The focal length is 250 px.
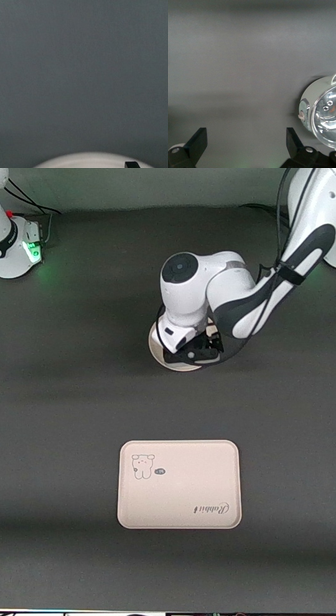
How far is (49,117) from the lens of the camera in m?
0.23

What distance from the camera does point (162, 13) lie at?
0.23m

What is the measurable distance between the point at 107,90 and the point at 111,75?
0.01 meters

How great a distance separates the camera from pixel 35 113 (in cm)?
23.5

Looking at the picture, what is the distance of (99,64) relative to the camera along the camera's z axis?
231 millimetres

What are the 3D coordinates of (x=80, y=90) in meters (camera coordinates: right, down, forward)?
(-0.004, 0.006, 0.233)

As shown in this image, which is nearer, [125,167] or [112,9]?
[125,167]

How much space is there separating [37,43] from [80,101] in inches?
2.67

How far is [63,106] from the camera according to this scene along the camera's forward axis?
0.23m

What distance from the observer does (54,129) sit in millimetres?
235

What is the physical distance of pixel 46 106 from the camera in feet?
0.77

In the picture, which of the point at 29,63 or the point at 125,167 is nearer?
the point at 125,167

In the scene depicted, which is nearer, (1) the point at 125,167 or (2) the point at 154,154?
(1) the point at 125,167

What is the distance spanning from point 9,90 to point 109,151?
4.36 inches

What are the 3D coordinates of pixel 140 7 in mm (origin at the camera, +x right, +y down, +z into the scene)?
(50, -69, 228)

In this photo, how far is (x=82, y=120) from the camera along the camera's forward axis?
0.768 ft

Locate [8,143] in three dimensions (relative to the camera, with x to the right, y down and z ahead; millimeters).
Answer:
(-73, 58, 237)

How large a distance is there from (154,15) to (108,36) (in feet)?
0.15

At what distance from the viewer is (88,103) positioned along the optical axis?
9.17 inches

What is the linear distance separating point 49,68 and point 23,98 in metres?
0.04
